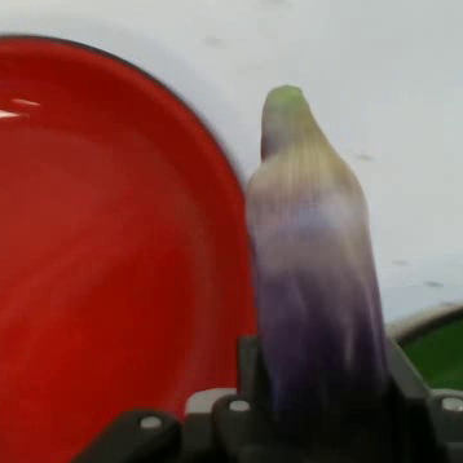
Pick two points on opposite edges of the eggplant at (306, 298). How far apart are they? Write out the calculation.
Actual size ≈ 2.4 cm
Endpoints: (256, 305), (378, 289)
Size in the image = √((378 - 256)² + (305 - 289)²) = 123 px
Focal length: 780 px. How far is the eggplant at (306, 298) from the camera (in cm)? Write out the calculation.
Distance from the camera = focal length · actual size / size in the image = 780 · 2.4 / 123 = 15.2 cm
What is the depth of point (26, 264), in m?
0.390
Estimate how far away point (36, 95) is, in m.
0.401
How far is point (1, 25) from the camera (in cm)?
42.5
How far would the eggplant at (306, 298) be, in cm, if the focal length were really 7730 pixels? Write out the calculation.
Distance from the camera = focal length · actual size / size in the image = 7730 · 2.4 / 123 = 150.8 cm
